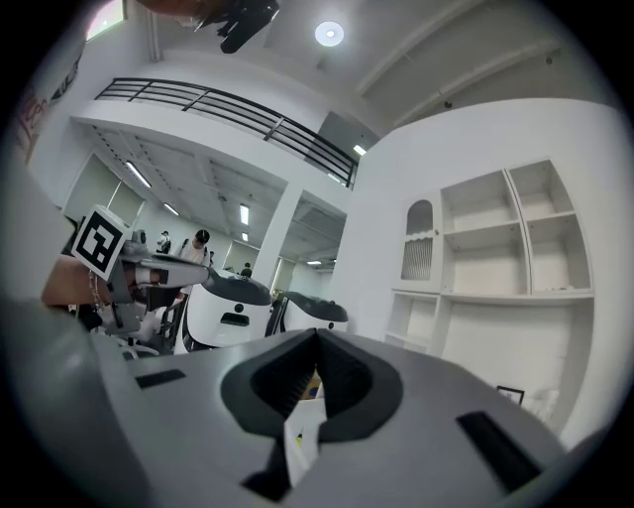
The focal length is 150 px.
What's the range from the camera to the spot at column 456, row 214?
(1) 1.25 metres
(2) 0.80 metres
2
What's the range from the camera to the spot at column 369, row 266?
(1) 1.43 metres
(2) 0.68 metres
1
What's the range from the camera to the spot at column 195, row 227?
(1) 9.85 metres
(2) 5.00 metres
2
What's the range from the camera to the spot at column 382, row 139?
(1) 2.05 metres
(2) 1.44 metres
1
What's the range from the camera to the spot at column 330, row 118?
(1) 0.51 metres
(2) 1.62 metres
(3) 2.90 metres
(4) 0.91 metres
3
